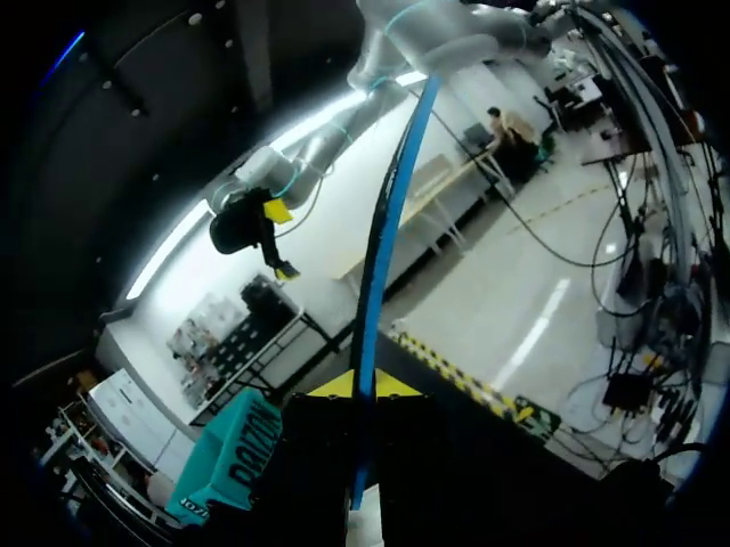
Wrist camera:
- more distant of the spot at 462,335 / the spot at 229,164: The spot at 229,164.
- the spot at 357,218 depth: 3.0 m.
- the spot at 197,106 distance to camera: 1.6 m.
